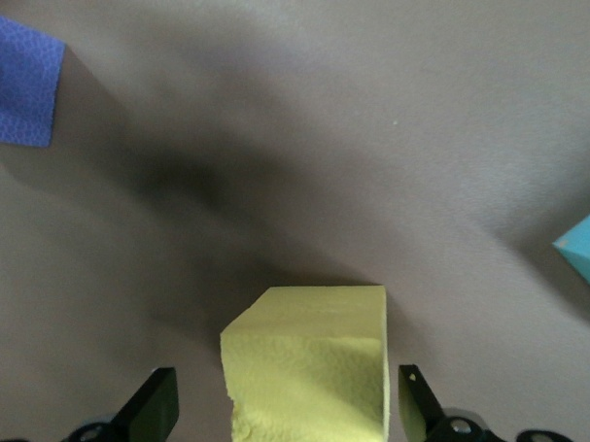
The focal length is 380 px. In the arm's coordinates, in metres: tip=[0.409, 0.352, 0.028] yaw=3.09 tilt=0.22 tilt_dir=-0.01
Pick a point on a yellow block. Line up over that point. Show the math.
Yellow block: at (309, 375)
Going straight down, the gripper lands at: (288, 371)
Offset right in the picture ≈ 0.017 m
Offset up in the picture ≈ 0.018 m
Picture right, in the arm's axes = (cos(yaw), sin(yaw)) = (cos(3.09), sin(3.09)) = (-0.999, 0.052)
Picture up, in the arm's axes = (-sin(yaw), cos(yaw)) = (-0.052, -0.999)
Move = offset right × picture right + offset up × picture up = 0.017 × (-0.999, 0.052) + 0.018 × (-0.052, -0.999) = (-0.018, -0.017) m
New position = tip + move = (0.409, 0.352) + (-0.018, -0.017) = (0.391, 0.335) m
Distance to move = √((-0.018)² + (-0.017)²) = 0.025 m
Already lined up (within 0.02 m)? 0.025 ≥ 0.02, so no
